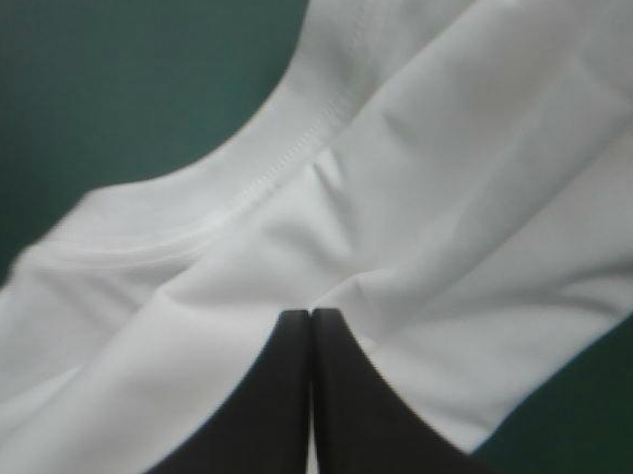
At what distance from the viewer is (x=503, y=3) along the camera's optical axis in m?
0.217

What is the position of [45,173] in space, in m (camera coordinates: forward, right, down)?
(0.184, -0.093, -0.022)

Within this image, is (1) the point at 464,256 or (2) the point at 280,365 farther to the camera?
(1) the point at 464,256

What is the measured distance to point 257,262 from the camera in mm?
195

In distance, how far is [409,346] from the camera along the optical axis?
21.2 cm

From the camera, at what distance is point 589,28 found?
0.226 m

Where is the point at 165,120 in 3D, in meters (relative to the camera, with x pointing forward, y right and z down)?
(0.192, -0.054, -0.042)

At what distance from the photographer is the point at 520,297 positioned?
0.219 m

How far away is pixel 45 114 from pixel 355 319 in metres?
0.133

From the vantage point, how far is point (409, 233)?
8.28 inches

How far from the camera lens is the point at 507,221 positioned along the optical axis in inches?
8.51

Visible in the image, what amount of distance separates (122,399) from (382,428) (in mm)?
137

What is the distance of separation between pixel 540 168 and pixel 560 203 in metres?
0.017

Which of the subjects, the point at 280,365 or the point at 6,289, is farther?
the point at 6,289

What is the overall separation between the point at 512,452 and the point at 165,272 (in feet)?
0.494

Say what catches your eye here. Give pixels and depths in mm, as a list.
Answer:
- T-shirt [432, 167]: 212 mm

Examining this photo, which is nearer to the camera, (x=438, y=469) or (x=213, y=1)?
(x=438, y=469)

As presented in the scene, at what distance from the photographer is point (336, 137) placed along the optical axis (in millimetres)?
206
